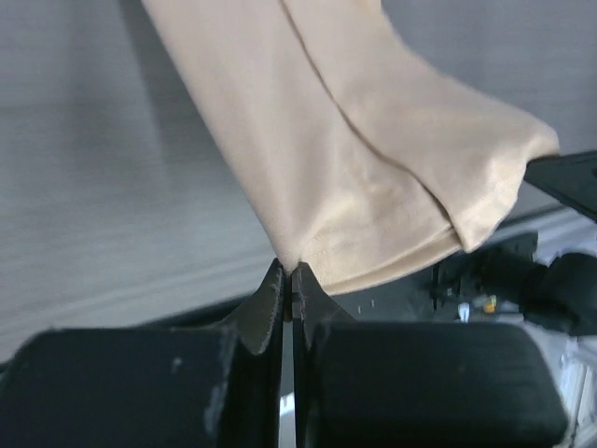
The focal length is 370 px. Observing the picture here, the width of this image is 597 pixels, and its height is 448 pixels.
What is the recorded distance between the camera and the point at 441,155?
220 millimetres

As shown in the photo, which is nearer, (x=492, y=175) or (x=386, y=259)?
(x=386, y=259)

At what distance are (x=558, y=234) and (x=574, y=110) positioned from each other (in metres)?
0.183

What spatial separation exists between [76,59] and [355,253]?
0.210 meters

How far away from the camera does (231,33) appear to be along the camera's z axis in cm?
22.7

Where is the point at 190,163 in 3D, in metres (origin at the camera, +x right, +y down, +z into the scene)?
(-0.082, -0.047, 0.275)

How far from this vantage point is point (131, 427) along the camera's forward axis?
28 mm

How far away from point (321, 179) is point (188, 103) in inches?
5.11

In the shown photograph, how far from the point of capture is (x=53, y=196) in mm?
238

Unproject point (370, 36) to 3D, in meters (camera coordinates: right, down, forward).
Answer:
(0.056, -0.147, 0.284)

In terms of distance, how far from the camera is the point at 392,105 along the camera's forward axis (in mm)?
248

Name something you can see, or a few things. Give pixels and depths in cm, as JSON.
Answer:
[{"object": "tan t-shirt", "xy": [354, 159], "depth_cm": 22.2}]

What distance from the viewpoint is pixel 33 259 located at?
0.788ft

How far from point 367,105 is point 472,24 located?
22.6cm

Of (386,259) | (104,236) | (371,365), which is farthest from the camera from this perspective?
(104,236)

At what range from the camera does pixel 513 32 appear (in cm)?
40.9

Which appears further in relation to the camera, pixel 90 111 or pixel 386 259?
pixel 90 111

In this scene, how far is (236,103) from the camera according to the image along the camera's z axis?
0.206 m
